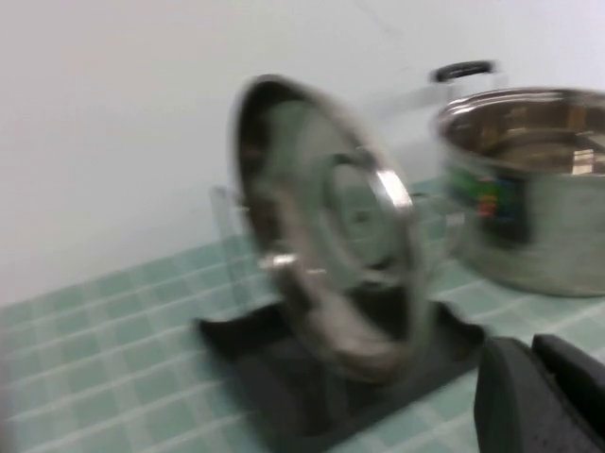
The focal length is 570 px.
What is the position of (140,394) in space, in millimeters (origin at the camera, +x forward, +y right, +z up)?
(473, -130, -133)

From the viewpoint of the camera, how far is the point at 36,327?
0.559 m

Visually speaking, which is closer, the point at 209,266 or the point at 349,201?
the point at 349,201

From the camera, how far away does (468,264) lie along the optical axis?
588 mm

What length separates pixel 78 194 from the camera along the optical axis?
582 mm

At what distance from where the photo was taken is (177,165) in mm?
613

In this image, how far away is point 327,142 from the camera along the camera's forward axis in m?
0.407

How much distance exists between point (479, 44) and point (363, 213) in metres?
0.407

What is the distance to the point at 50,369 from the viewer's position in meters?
0.507

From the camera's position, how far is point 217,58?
57.6 cm

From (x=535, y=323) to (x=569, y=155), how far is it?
227 mm

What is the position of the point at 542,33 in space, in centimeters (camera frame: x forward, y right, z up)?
(75.2, 31.8, 26.3)

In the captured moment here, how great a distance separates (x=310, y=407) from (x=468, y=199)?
245 mm

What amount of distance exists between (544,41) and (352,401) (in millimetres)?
571

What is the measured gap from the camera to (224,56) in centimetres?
57.8

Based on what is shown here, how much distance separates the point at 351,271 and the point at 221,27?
28.3 cm

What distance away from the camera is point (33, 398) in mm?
477

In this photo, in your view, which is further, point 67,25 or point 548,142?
point 548,142

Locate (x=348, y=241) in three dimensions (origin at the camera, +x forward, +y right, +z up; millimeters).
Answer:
(448, 39, -6)

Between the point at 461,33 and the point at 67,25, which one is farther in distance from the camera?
the point at 461,33

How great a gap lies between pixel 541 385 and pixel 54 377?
48.8cm
